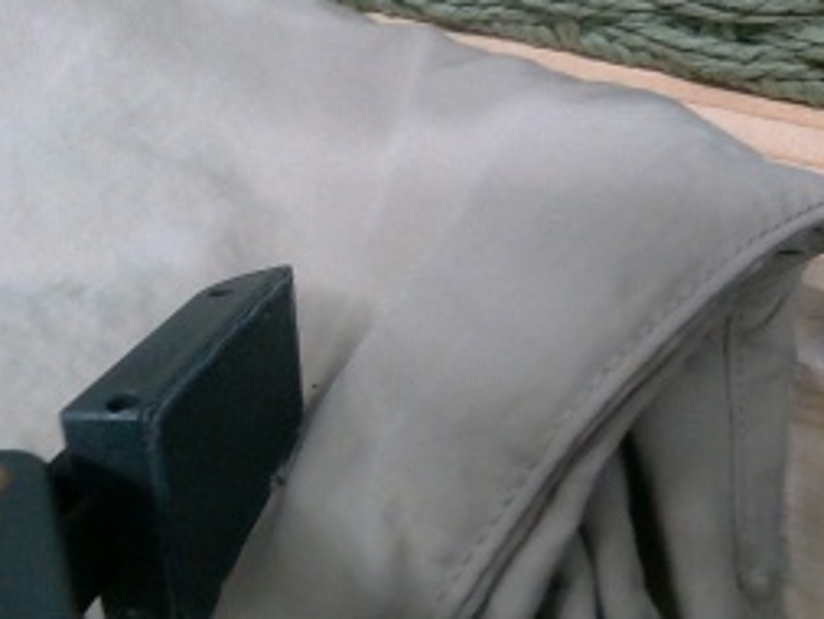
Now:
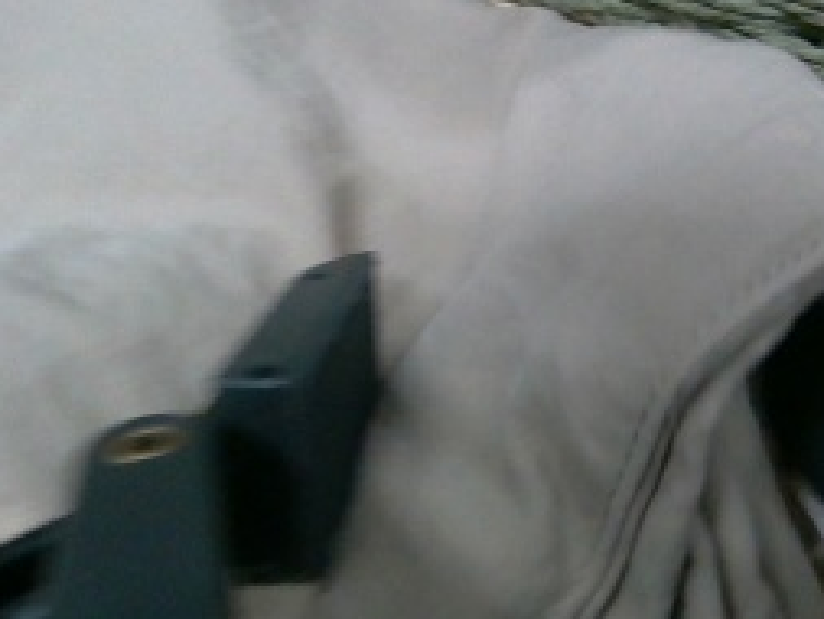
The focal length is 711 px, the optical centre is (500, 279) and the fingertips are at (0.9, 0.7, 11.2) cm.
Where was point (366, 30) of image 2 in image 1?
[252, 68]
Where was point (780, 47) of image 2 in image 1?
[658, 45]
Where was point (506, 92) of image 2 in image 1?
[399, 120]
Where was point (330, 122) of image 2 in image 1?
[216, 160]
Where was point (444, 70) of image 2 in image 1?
[335, 103]
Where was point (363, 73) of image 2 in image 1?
[251, 110]
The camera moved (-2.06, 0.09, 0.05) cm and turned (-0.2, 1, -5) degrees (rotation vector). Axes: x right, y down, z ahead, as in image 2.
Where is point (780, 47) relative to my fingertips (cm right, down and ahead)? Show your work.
Match in image 1: (658, 45)
Lens distortion: small
Without the rotation = (658, 45) rotated by (0.2, -1, 5) degrees = (665, 57)
Parallax in x = 665 - 780 = -115 px
Pixels from centre = 665 - 500 = 165 px
Depth = (focal length * move right - pixels from centre * move ahead) / parallax = (711 * (-2.06) - 165 * 0.05) / (-115) = (-1464.66 - 8.25) / (-115) = -1472.91 / (-115) = 12.8 cm
Right of the camera = (x - centre x) * depth / focal length = (780 - 500) * 12.8 / 711 = 5.0 cm
Down from the camera = (y - centre y) * depth / focal length = (47 - 279) * 12.8 / 711 = -4.2 cm
Offset = (right, down, depth) - fingertips = (5.0, -4.2, 12.8) - (0.9, 0.7, 11.2) = (4.1, -4.9, 1.6) cm
If I closed now, would that point be between the fingertips? no
